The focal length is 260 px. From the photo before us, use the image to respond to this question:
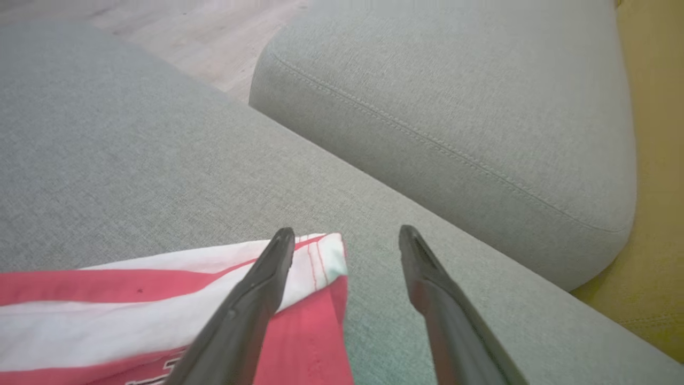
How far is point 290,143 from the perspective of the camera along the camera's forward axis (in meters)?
0.23

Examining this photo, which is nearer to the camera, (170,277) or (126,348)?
(126,348)

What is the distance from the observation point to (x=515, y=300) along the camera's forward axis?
187mm

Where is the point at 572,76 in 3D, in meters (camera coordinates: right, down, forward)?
(0.345, -0.206, 0.380)

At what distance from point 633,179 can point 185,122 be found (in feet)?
1.73

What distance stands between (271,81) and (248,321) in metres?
0.36

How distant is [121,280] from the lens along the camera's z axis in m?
0.13

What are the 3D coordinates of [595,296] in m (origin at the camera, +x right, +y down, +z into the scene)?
(0.331, 0.108, 0.332)

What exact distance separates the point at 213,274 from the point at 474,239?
19.2 cm

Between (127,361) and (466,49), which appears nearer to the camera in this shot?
(127,361)

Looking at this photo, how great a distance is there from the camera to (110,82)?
0.24 meters

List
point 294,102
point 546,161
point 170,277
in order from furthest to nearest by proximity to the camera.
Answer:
point 294,102 > point 546,161 > point 170,277

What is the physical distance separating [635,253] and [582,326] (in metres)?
0.23

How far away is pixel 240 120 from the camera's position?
241 millimetres

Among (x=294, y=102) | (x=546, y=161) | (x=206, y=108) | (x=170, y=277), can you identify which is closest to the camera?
(x=170, y=277)

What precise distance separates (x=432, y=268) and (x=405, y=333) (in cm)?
9.1

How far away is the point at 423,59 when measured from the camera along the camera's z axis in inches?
13.33

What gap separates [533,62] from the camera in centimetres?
36.7

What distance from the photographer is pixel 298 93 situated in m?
0.35

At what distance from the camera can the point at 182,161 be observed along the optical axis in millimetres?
198

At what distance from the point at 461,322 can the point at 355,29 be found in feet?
1.33

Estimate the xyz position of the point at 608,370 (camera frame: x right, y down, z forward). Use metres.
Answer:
(0.185, 0.109, 0.172)
